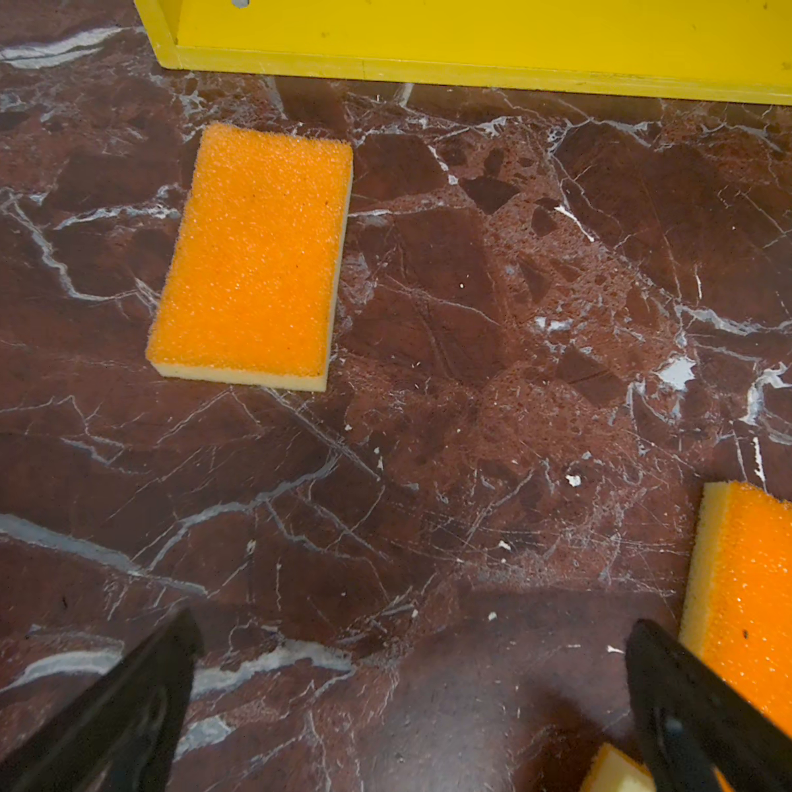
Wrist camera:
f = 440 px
| end effector approach distance the orange sponge located at [254, 253] | 5in. |
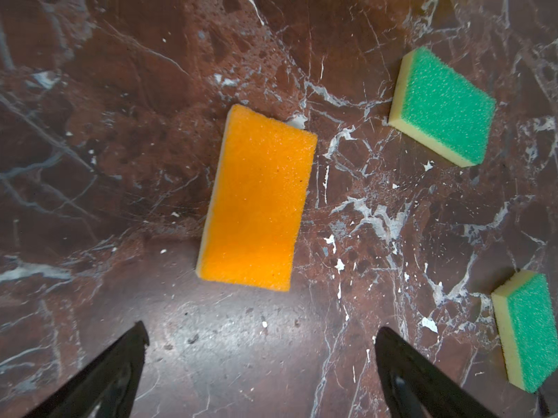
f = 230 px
| end effector approach distance the orange sponge located at [257, 199] | 4in. |
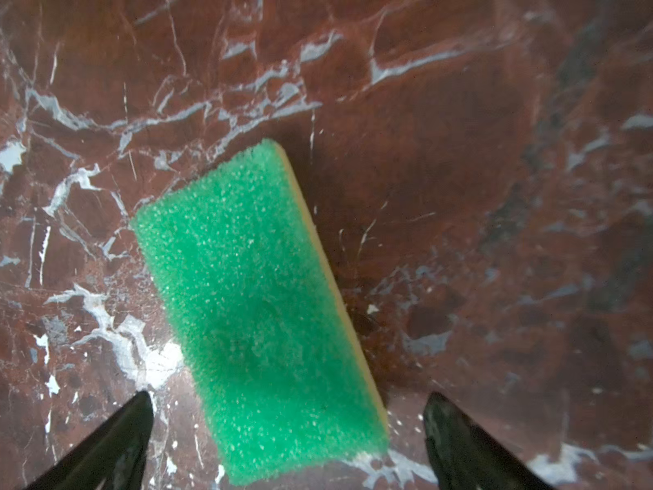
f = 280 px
| end effector approach distance the loose green sponge located at [255, 306] | 1in. |
